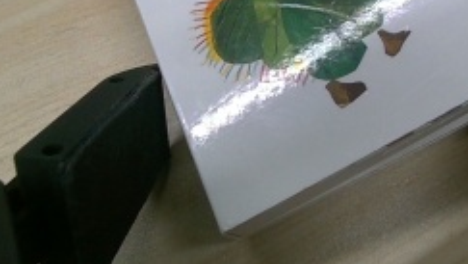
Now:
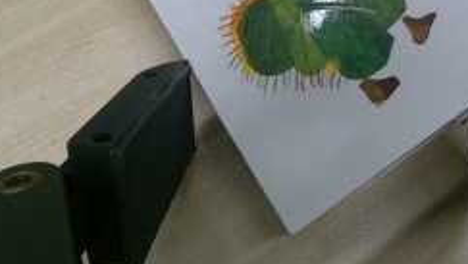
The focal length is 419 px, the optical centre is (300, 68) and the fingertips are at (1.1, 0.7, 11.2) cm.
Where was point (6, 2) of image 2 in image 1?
out of view
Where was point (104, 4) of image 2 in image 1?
out of view
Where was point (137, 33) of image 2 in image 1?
[119, 23]
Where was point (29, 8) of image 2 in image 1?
out of view
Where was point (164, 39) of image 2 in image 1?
[143, 30]
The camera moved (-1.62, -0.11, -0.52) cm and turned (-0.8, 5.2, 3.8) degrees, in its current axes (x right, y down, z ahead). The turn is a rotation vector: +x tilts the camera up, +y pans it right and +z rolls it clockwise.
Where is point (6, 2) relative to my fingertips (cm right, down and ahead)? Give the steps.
In image 1: out of view, so can't triangulate
Depth ≈ 12.0 cm
Right of the camera = (x - centre x) * depth / focal length = (6 - 300) * 12.0 / 419 = -8.4 cm
Down from the camera = (y - centre y) * depth / focal length = (2 - 68) * 12.0 / 419 = -1.9 cm
From the fingertips = (right, down, depth) - fingertips = (-8.4, -1.9, 12.0) - (1.1, 0.7, 11.2) = (-9.5, -2.6, 0.8) cm
Would the fingertips close on that exact spot? no
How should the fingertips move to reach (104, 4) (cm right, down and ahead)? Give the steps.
In image 1: out of view, so can't triangulate
Depth ≈ 12.2 cm
Right of the camera = (x - centre x) * depth / focal length = (104 - 300) * 12.2 / 419 = -5.7 cm
Down from the camera = (y - centre y) * depth / focal length = (4 - 68) * 12.2 / 419 = -1.9 cm
From the fingertips = (right, down, depth) - fingertips = (-5.7, -1.9, 12.2) - (1.1, 0.7, 11.2) = (-6.8, -2.6, 1.0) cm
Would the fingertips close on that exact spot? no
